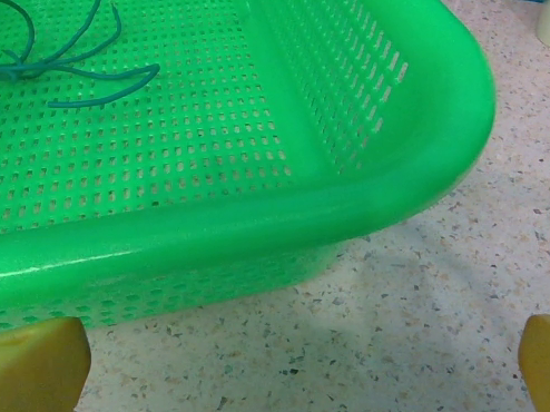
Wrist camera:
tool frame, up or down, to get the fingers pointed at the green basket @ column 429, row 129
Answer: Up.
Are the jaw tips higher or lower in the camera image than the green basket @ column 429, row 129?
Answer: Lower.
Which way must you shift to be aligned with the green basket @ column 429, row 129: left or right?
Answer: Right.
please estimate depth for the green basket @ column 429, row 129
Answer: About 0.116 metres.
